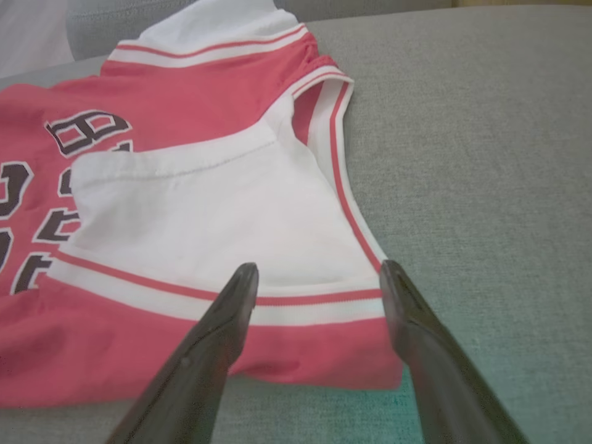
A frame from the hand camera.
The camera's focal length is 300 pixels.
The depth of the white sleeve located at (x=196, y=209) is 16.7cm.
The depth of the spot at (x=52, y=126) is 21.1cm.
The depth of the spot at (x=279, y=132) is 18.7cm.
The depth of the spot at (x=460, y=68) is 21.1cm.
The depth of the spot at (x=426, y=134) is 18.3cm.
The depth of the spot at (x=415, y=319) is 7.6cm.
